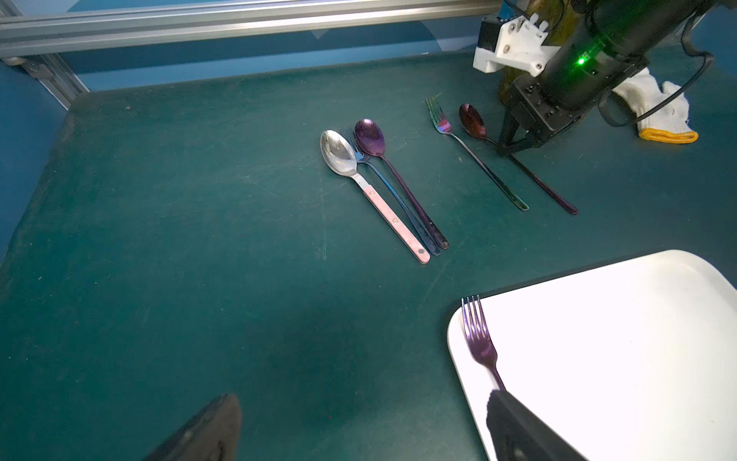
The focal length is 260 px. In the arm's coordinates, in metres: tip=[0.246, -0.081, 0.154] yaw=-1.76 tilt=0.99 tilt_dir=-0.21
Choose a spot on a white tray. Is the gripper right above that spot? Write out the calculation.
White tray: at (638, 300)
Going straight down, the gripper lands at: (359, 399)
Offset right in the picture ≈ 0.288 m
Offset up in the picture ≈ 0.084 m
Picture right, in the arm's axes = (cos(yaw), sin(yaw)) = (cos(-1.76), sin(-1.76)) = (-0.188, -0.982)
Picture up, in the arm's axes = (-sin(yaw), cos(yaw)) = (0.982, -0.188)
Move = offset right × picture right + offset up × picture up = 0.288 × (-0.188, -0.982) + 0.084 × (0.982, -0.188) = (0.028, -0.299) m
Target = tip + move = (0.246, -0.081) + (0.028, -0.299) = (0.274, -0.380) m
Length of the move = √(0.028² + (-0.299)²) = 0.300 m
Lined up (within 0.02 m)? 0.300 ≥ 0.02, so no
